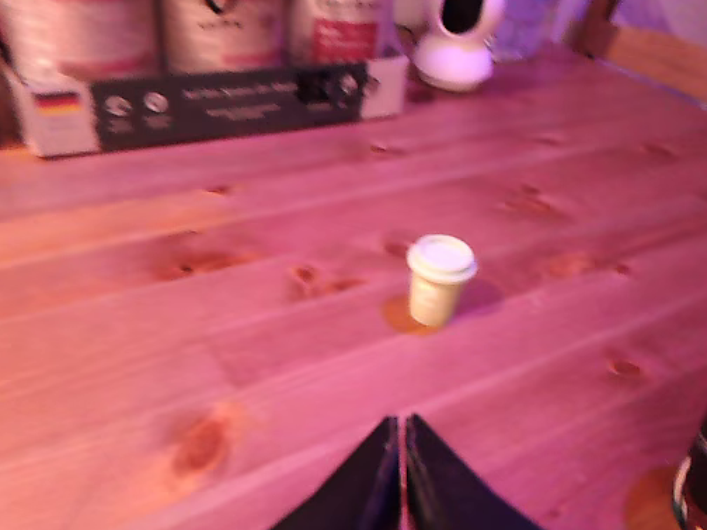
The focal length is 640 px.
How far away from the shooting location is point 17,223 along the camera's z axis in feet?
1.266

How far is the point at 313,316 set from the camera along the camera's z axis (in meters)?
0.348

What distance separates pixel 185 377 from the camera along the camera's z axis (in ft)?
0.988

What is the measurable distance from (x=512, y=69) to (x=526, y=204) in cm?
31.6

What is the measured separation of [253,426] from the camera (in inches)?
11.08

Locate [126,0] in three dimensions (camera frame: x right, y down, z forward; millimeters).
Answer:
(-144, -169, 420)

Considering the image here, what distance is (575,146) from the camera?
576 millimetres

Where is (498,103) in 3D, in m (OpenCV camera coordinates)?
(0.145, -0.162, 0.642)

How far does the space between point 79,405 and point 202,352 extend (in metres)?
0.060

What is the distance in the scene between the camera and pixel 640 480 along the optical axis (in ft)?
0.920

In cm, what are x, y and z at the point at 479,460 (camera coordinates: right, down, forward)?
(5.6, 8.7, 28.0)

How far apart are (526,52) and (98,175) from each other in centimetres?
53.5

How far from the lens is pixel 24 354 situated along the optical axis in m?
0.302

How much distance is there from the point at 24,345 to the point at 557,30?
2.548 ft

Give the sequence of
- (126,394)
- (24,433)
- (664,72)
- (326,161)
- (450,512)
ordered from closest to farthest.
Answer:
(450,512) → (24,433) → (126,394) → (326,161) → (664,72)

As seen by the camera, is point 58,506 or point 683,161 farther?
point 683,161

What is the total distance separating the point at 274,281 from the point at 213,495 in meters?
0.143

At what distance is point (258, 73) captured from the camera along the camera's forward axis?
489mm

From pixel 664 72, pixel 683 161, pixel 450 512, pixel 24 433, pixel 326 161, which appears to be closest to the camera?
pixel 450 512

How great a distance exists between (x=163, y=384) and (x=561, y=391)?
195 millimetres

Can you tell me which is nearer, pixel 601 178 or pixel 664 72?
pixel 601 178

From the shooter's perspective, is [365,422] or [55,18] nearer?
[365,422]

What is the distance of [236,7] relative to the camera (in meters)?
0.454
